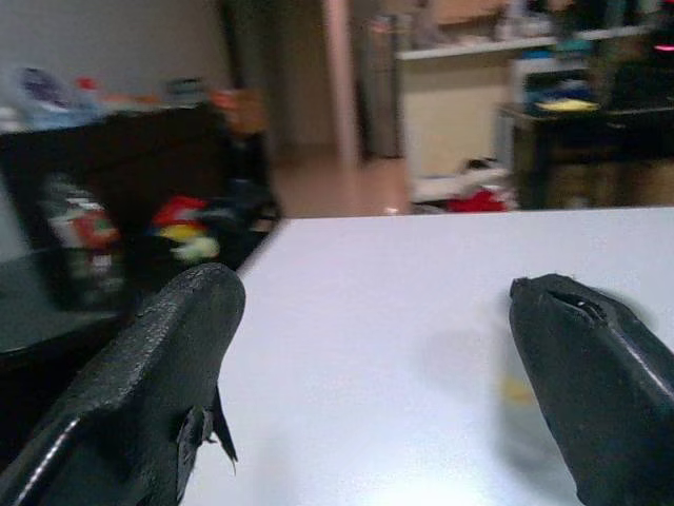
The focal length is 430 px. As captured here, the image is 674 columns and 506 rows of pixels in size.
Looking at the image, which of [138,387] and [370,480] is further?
[370,480]

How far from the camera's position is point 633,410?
0.206 ft

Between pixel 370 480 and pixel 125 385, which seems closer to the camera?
pixel 125 385

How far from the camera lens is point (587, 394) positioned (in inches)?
2.85

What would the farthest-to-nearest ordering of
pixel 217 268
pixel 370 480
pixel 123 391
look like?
1. pixel 370 480
2. pixel 217 268
3. pixel 123 391

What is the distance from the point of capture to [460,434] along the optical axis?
0.982 ft

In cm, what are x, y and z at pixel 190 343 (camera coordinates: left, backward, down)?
(2.5, -7.2, 1.5)

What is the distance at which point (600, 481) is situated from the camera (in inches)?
2.77

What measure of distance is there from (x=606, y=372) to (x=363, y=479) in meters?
0.247

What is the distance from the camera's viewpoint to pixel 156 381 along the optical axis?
0.205 feet

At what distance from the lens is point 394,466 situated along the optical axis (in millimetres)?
283

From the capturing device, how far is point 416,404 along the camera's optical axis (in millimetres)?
331

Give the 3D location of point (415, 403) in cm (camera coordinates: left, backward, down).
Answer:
(-5.8, -33.2, 11.7)

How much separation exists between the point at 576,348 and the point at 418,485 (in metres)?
0.234

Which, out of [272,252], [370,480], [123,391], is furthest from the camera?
[272,252]

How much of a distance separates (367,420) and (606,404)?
27.5 centimetres

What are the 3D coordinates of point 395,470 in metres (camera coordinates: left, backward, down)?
(-0.036, -0.281, 0.143)

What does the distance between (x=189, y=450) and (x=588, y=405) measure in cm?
6.8

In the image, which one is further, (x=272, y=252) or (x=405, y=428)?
(x=272, y=252)

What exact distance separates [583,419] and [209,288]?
0.235ft

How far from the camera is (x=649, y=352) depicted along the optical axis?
65mm

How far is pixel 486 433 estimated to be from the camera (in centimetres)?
29.7
